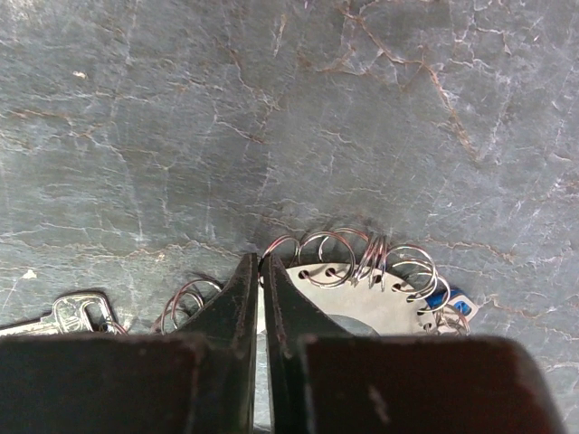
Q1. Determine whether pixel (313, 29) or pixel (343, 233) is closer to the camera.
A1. pixel (313, 29)

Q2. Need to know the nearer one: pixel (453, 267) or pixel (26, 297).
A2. pixel (26, 297)

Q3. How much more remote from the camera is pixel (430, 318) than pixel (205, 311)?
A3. 0.101m

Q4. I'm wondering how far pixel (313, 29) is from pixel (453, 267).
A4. 0.125m

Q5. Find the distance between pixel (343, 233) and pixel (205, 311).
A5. 0.083m

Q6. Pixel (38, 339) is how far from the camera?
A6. 0.033m

